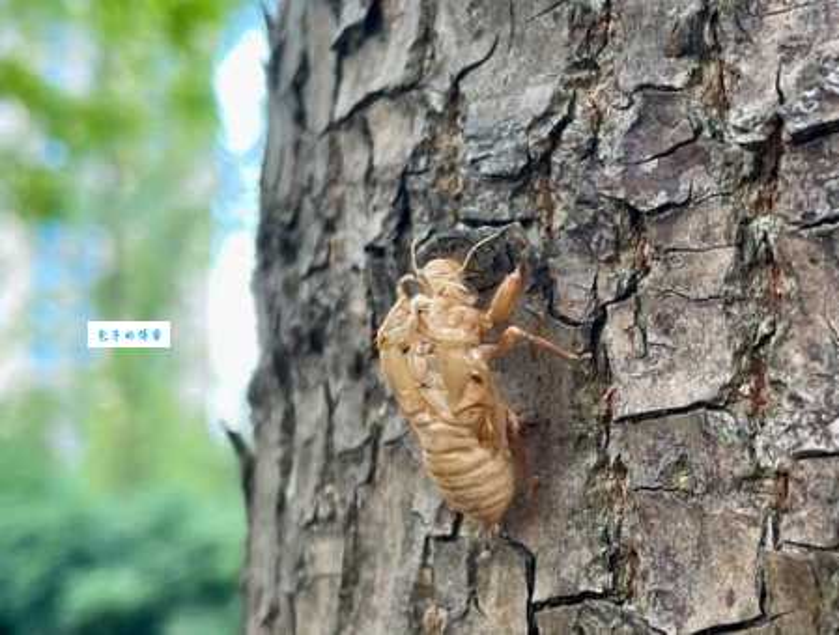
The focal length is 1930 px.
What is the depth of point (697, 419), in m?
0.206
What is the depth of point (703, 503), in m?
0.205
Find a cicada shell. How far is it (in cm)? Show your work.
Location: (455, 381)
Edges: (436, 262), (484, 523)
Apparent size = sqrt((484 - 436)^2 + (523 - 262)^2) = 265 px
Actual size: about 3.1 cm
Depth = focal length * actual size / apparent size = 1930 * 3.1 / 265 = 22.6 cm
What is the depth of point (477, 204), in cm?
22.7
